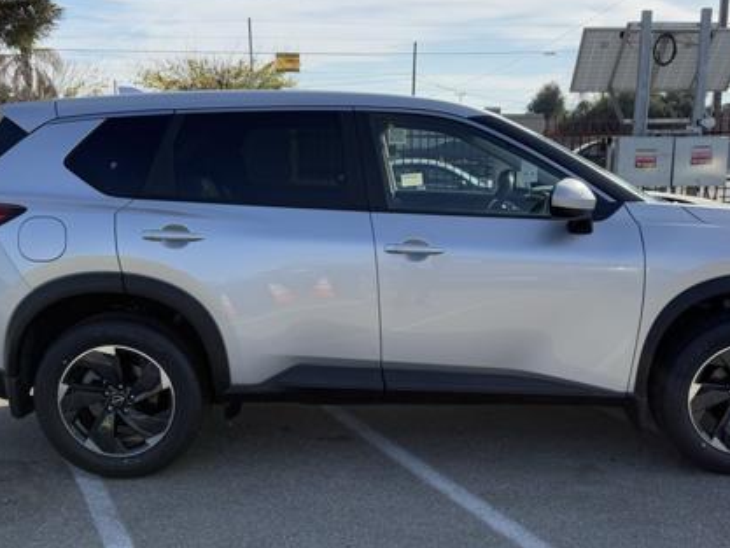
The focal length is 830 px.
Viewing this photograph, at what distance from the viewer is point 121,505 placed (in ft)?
12.6

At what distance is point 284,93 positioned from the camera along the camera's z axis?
164 inches

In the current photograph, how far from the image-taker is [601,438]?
14.8 feet

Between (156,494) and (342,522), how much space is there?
0.94 m

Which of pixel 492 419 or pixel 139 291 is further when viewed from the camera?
pixel 492 419

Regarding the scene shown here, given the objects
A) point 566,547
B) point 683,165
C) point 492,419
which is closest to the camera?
point 566,547

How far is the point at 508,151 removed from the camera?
3.90 metres

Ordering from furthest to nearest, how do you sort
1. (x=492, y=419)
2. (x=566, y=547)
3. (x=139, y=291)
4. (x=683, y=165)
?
(x=683, y=165) > (x=492, y=419) > (x=139, y=291) > (x=566, y=547)

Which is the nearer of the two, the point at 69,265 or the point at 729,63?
the point at 69,265

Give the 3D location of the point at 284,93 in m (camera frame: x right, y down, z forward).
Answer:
(-0.39, -0.89, 4.16)

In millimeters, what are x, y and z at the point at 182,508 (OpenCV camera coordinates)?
(-820, 1060, 3783)

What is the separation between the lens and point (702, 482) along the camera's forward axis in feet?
12.9

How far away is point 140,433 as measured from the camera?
4050 millimetres

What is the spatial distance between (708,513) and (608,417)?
1287 millimetres

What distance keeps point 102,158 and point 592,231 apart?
233 cm

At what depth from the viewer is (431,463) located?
424 cm

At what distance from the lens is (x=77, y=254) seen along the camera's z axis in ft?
12.8

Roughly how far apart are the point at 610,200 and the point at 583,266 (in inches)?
14.4

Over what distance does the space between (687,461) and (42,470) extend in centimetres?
323

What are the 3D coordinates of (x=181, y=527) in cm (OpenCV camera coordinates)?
(-79, 109, 360)

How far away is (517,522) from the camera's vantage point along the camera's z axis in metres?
3.56

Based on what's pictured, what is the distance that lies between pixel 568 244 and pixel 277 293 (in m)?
1.35
